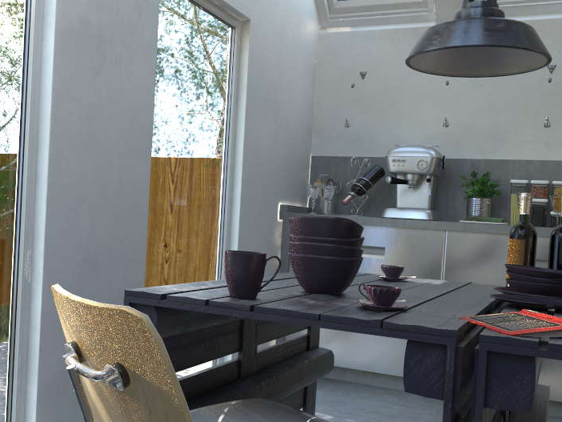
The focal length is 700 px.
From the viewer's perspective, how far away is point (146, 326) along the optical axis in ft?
3.74

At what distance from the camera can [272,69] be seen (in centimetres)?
438

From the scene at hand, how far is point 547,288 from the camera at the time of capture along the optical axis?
7.00 feet

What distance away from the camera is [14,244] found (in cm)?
245

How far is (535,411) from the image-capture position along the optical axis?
228cm

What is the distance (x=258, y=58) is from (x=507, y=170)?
174 centimetres

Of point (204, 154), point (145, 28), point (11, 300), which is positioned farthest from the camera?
point (204, 154)

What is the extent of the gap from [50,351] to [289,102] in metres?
2.65

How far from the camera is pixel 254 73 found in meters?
4.14

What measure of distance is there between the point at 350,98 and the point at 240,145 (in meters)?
1.30

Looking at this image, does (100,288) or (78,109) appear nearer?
(78,109)

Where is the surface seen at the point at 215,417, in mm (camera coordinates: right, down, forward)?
(-168, 513, 1714)

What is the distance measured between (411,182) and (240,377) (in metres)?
2.54

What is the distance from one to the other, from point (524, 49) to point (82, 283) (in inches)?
69.1

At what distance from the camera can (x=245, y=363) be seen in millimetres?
2317

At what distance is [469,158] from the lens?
473 cm

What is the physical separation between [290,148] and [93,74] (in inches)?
85.9

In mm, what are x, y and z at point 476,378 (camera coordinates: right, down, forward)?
(368, 321, 1372)

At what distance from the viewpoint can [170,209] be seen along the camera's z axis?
3438mm

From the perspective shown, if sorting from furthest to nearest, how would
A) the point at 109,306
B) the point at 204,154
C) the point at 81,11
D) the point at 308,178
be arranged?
the point at 308,178, the point at 204,154, the point at 81,11, the point at 109,306

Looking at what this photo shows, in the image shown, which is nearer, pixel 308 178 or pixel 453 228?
pixel 453 228

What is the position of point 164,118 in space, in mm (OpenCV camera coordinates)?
(-559, -443, 3353)
